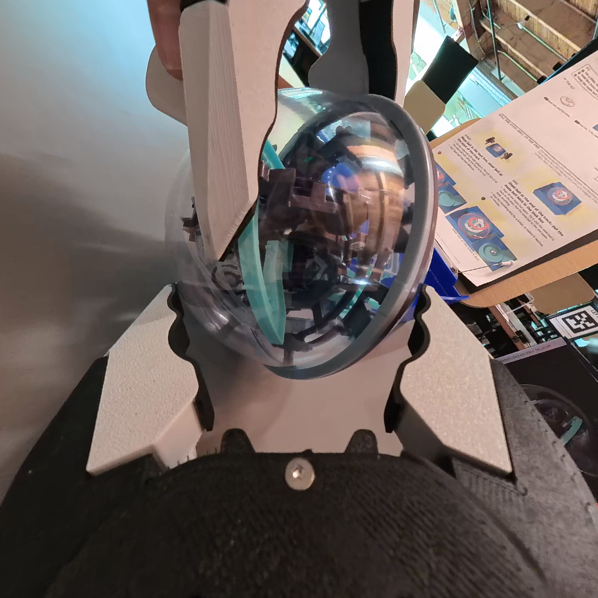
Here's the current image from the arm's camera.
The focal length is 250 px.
Input: If you stretched a string from point 365,348 straight to point 365,141, how long would it be? Use inches. Round it. Spell it out.
Output: Four inches.
Input: If you stretched a string from the ball located at 324,243 straight to point 416,59, how long would it be? Use inches. Round it. Spell it out.
Output: Two hundred seventy-three inches.
Input: If you stretched a string from point 525,208 straight to point 542,159, how long would it be? Use inches. Round it. Spell it out.
Output: Four inches.
Input: If you stretched a string from point 344,157 straight to point 47,178, how long would it be? Use inches. Round it. Spell it out.
Output: Eight inches.
Input: The ball located at 324,243: less than 3 inches from camera?
Output: No.
